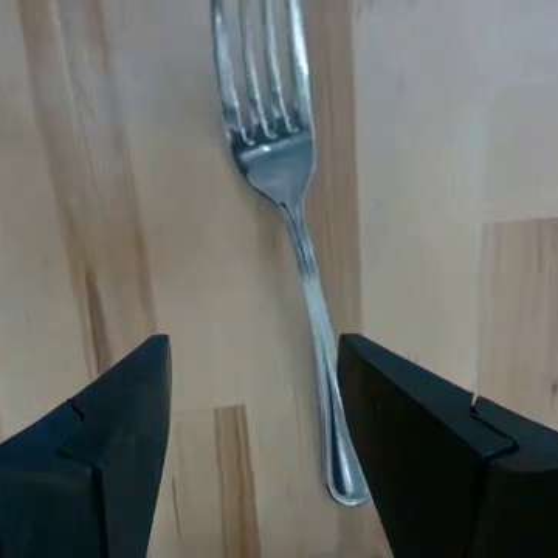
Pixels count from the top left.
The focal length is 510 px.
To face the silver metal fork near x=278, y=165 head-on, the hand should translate 1 cm to the right and 3 cm up.
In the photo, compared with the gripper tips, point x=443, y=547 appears lower.
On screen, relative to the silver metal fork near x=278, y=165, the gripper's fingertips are lower.
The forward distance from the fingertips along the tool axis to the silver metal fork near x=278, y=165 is 7 cm.
